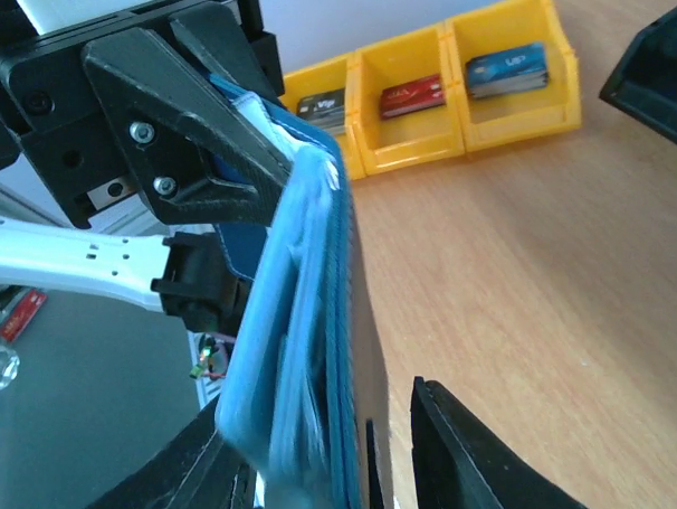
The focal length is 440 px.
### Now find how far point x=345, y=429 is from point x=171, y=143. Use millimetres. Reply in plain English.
Roughly 112 mm.

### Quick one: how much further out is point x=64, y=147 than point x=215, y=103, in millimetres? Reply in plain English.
My estimate is 28 mm.

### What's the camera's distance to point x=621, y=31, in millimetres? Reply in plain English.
The camera is 532 mm from point x=621, y=31.

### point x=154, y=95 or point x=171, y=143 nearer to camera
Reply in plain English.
Should be point x=154, y=95.

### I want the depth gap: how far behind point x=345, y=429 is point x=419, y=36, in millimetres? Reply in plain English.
482 mm farther.

